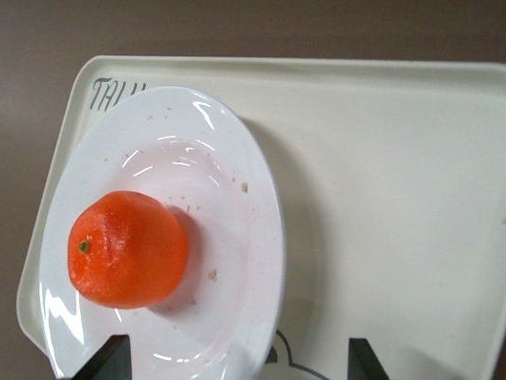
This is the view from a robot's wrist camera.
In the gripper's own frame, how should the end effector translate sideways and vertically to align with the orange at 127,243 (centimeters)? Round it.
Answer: 7 centimeters to the left and 4 centimeters up
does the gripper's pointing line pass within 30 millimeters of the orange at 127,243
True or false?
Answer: false
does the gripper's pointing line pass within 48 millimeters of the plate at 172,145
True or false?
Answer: false
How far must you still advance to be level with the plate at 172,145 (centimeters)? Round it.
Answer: 10 centimeters
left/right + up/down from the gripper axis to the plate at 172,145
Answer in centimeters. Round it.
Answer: 5 centimeters to the left and 9 centimeters up
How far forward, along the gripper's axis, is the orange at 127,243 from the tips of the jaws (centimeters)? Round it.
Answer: 5 centimeters
